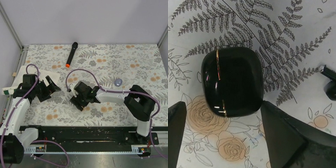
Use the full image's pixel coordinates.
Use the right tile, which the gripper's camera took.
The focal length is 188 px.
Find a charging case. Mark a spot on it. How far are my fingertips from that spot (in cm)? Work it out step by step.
Where the fingertips would meet: pixel (223, 105), depth ≈ 14.9 cm
Charging case: pixel (232, 81), depth ≈ 12.8 cm
Ahead = object depth - fingertip depth = 12.8 - 14.9 = -2.1 cm
Right of the fingertips ≈ 0.7 cm
Down from the fingertips ≈ -1.9 cm
Total distance = √(ahead² + right² + down²) = √((-2.1)² + 0.7² + (-1.9)²) = 2.9 cm
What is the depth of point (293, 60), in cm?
14.5
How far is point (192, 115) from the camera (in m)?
0.167
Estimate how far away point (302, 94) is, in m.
0.153
